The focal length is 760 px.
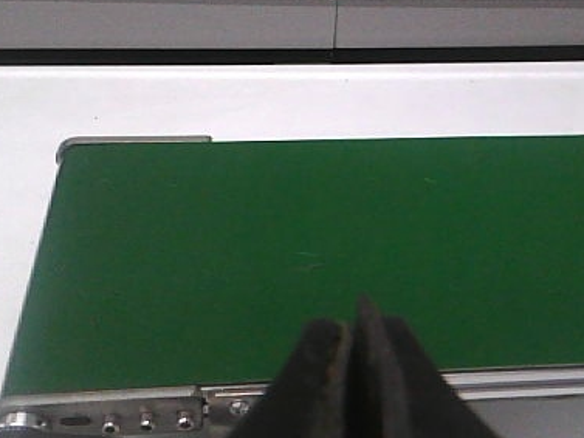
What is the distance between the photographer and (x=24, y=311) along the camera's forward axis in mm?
341

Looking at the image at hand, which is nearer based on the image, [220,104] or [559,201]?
[559,201]

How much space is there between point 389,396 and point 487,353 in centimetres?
25.1

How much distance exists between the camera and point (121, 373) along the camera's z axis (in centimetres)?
31.8

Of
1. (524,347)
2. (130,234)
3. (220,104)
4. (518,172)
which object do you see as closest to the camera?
(524,347)

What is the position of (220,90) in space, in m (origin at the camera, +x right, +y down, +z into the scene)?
(-0.052, -0.094, 0.559)

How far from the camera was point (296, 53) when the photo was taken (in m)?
0.589

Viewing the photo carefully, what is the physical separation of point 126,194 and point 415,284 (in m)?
0.151

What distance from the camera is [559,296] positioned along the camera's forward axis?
0.345m

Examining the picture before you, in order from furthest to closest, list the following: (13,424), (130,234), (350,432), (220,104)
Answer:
(220,104) > (130,234) > (13,424) > (350,432)

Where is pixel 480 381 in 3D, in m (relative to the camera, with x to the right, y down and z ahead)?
(0.080, 0.069, 0.322)

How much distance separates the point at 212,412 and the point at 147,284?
68mm

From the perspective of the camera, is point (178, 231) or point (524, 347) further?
point (178, 231)

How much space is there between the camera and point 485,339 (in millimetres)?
330

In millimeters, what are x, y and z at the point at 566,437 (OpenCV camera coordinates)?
(134, 107, 371)

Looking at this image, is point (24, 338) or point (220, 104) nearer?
point (24, 338)

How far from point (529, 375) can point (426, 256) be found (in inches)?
2.87

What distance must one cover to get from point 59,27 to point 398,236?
32.4 cm

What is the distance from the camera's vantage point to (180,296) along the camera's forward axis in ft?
1.134

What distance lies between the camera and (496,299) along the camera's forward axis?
345mm

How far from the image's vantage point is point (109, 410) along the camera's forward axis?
0.311m

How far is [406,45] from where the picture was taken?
0.585 meters
